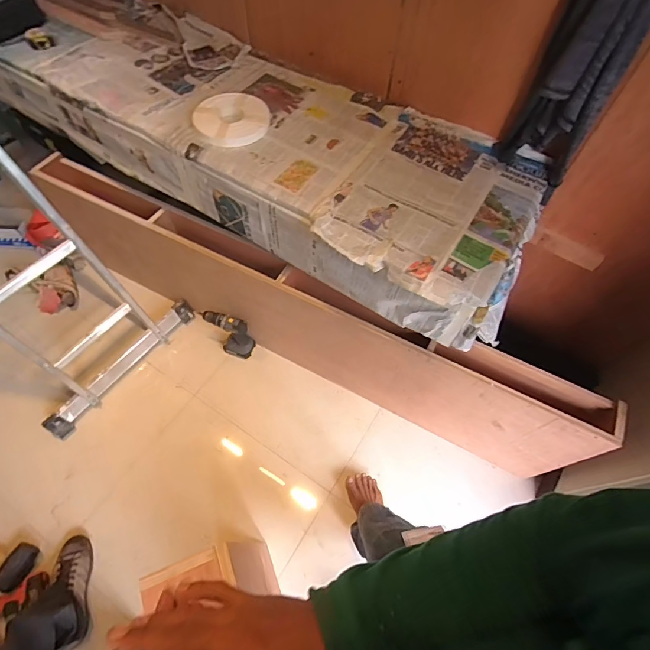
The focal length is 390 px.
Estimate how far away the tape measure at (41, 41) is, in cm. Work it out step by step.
Edge pixels: (24, 36), (55, 45)
True span ≈ 9.3 cm
Apparent span = √((55 - 24)² + (45 - 36)²) = 32 px
Depth = focal length · true span / apparent span = 390 · 9.3 / 32 = 113.3 cm
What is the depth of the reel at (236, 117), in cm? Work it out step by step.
Edge pixels: (191, 120), (270, 120)
True span ≈ 20.2 cm
Apparent span = 270 - 191 = 79 px
Depth = focal length · true span / apparent span = 390 · 20.2 / 79 = 99.7 cm
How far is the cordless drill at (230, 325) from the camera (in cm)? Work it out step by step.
Edge pixels: (214, 311), (245, 359)
True span ≈ 21.5 cm
Apparent span = √((245 - 214)² + (359 - 311)²) = 57 px
Depth = focal length · true span / apparent span = 390 · 21.5 / 57 = 147.1 cm
